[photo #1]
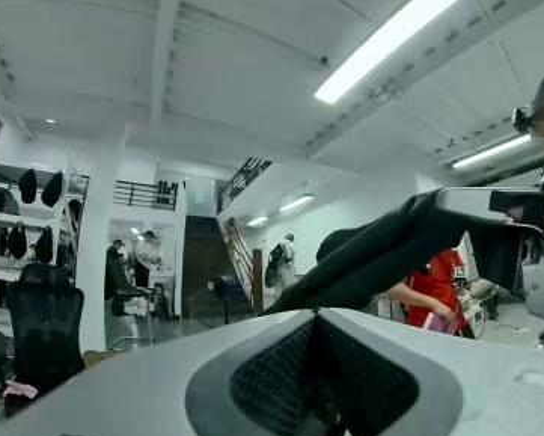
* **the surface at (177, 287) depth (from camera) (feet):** 13.0
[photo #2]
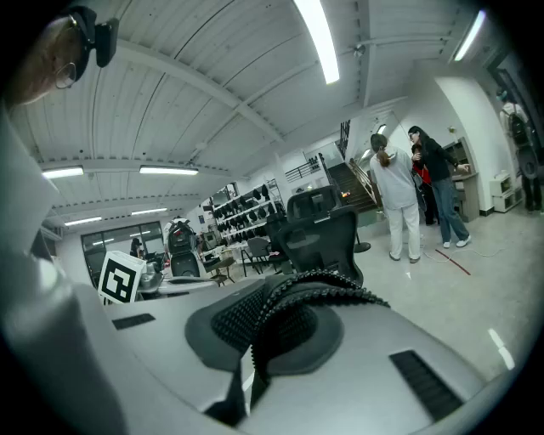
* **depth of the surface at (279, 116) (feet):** 7.0
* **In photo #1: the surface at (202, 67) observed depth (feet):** 6.0
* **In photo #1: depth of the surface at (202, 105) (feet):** 7.8
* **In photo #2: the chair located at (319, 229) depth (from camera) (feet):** 2.4
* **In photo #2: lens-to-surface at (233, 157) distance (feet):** 10.3
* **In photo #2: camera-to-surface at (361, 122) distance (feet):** 9.0
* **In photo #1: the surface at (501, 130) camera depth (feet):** 7.0
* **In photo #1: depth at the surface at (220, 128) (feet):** 9.0
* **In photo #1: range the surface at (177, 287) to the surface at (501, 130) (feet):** 19.1
